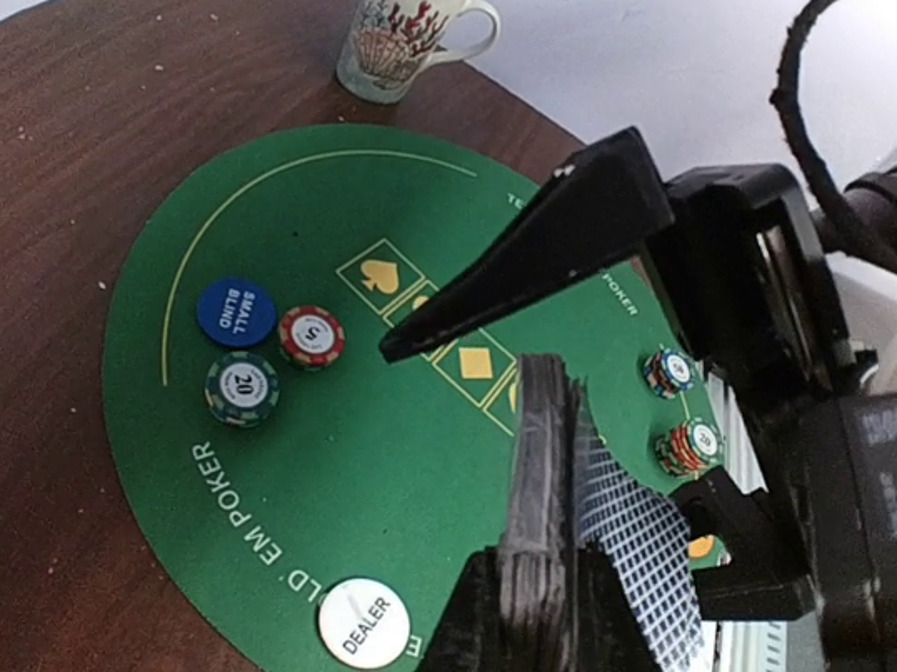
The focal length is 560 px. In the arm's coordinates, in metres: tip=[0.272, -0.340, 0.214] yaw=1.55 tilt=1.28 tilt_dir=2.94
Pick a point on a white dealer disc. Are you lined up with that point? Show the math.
White dealer disc: at (364, 622)
Going straight down, the gripper lands at: (325, 656)
Offset right in the image ≈ 0.017 m
Offset up in the image ≈ 0.021 m
Image right, in the arm's axes = (cos(yaw), sin(yaw)) = (cos(1.55), sin(1.55)) = (0.021, 1.000)
Image up, in the arm's axes = (-sin(yaw), cos(yaw)) = (-1.000, 0.021)
Move = offset right × image right + offset up × image up = 0.017 × (0.021, 1.000) + 0.021 × (-1.000, 0.021) = (-0.021, 0.017) m
New position = tip + move = (0.272, -0.340) + (-0.021, 0.017) = (0.251, -0.323) m
Length of the move = √((-0.021)² + 0.017²) = 0.027 m
Lined up (within 0.02 m)? 0.027 ≥ 0.02, so no
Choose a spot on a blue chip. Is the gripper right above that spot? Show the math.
Blue chip: at (235, 309)
Going straight down, the gripper lands at: (325, 656)
Offset right in the image ≈ -0.097 m
Offset up in the image ≈ 0.173 m
Image right, in the arm's axes = (cos(yaw), sin(yaw)) = (cos(1.55), sin(1.55)) = (0.021, 1.000)
Image up, in the arm's axes = (-sin(yaw), cos(yaw)) = (-1.000, 0.021)
Move = offset right × image right + offset up × image up = -0.097 × (0.021, 1.000) + 0.173 × (-1.000, 0.021) = (-0.175, -0.093) m
New position = tip + move = (0.272, -0.340) + (-0.175, -0.093) = (0.097, -0.433) m
Length of the move = √((-0.175)² + (-0.093)²) = 0.198 m
Lined up (within 0.02 m)? 0.198 ≥ 0.02, so no
